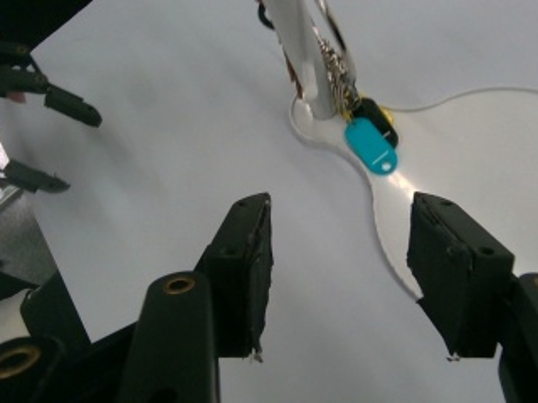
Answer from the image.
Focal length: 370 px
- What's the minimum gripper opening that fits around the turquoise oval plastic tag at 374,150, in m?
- My estimate is 0.023 metres.
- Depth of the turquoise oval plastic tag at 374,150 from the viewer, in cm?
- That's 26.5 centimetres.
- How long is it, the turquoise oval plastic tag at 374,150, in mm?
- It comes to about 48 millimetres.
